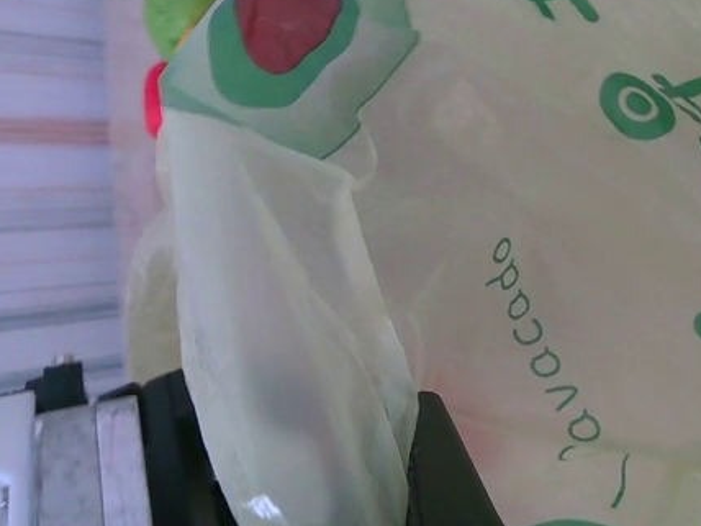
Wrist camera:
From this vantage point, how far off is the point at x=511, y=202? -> about 21.5 centimeters
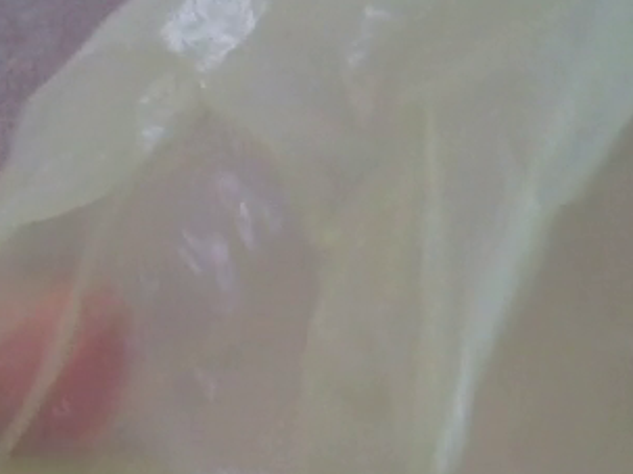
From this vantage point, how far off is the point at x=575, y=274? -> about 34.4 centimeters
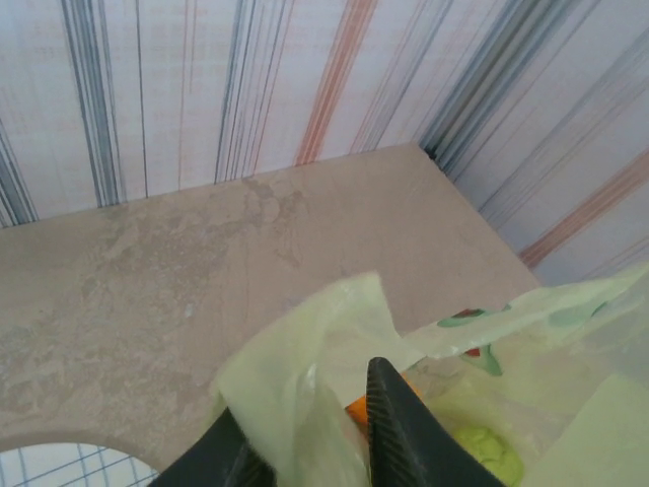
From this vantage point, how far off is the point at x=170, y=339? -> about 37.9 centimeters
